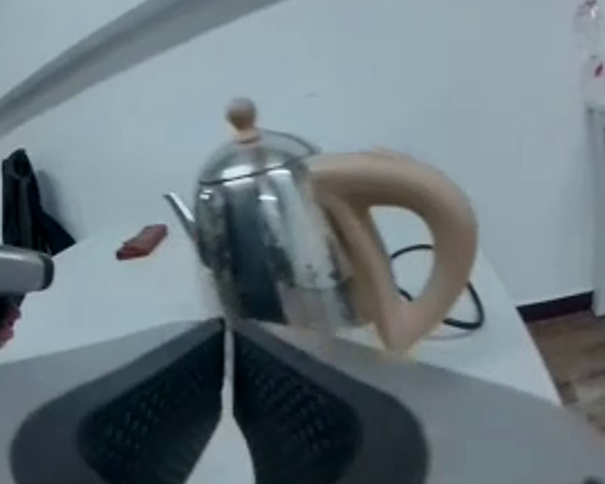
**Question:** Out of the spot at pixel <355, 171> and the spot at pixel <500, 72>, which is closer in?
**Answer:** the spot at pixel <355, 171>

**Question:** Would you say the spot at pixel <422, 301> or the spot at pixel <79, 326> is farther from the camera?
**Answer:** the spot at pixel <79, 326>

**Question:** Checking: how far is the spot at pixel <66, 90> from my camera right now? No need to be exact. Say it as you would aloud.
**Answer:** one hundred twenty centimetres

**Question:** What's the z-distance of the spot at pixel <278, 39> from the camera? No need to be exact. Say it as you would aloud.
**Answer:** ninety-six centimetres

